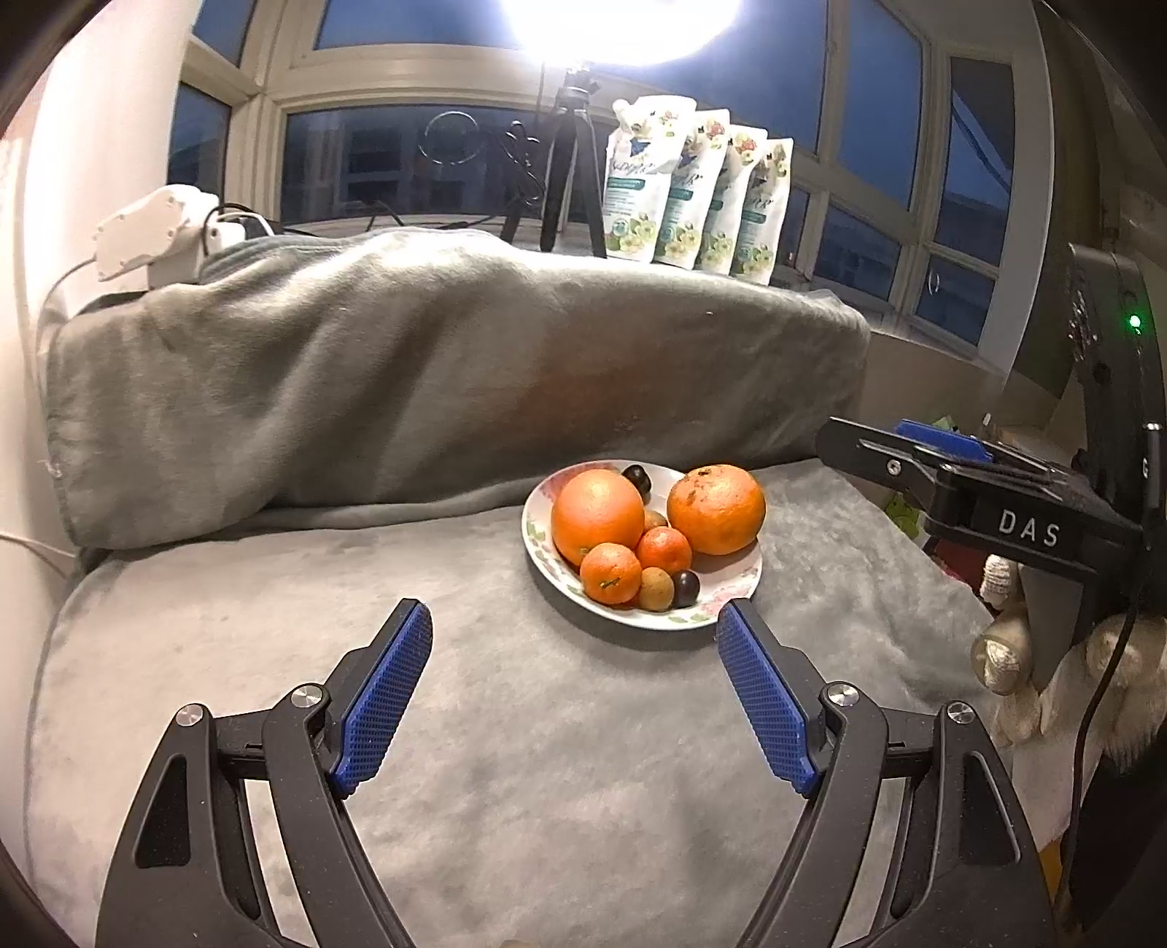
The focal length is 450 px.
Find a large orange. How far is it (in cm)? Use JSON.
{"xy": [719, 502], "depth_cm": 29.1}
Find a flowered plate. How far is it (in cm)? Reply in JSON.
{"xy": [727, 577], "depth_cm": 30.4}
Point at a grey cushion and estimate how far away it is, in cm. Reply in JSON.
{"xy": [573, 785], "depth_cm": 18.8}
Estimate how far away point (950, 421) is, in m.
0.607
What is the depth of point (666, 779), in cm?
19.3
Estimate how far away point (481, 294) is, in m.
0.277
